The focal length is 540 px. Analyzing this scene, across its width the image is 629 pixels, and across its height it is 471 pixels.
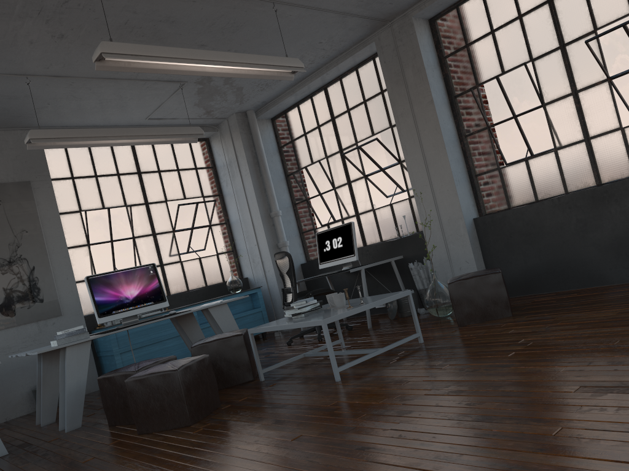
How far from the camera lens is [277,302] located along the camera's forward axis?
7.92 meters

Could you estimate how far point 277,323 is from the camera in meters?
4.40

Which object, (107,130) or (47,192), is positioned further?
(47,192)

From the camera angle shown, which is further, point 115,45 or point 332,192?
point 332,192

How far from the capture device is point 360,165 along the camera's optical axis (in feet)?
23.0

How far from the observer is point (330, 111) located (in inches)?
291

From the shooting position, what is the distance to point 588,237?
5043mm

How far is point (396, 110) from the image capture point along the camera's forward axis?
6.21m

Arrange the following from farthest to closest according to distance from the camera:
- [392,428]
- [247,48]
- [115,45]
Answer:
[247,48] > [115,45] > [392,428]

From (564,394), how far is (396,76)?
4.53m

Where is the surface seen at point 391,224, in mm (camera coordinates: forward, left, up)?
(6962, -986, 331)

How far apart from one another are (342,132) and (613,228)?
365 cm

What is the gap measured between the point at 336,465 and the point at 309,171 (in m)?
5.85

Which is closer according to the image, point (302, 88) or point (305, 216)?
point (302, 88)

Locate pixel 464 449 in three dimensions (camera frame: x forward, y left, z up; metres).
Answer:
(2.10, -0.58, -0.77)

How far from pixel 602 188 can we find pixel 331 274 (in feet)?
9.56

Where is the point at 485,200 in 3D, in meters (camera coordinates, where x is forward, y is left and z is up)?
(5.93, -1.86, 0.54)

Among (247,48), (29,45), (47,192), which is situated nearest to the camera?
(29,45)

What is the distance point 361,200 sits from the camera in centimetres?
728

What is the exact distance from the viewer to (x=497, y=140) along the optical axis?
5774 mm

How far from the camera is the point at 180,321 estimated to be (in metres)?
6.07

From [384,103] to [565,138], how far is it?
2.27m

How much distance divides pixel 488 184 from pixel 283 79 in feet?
8.15
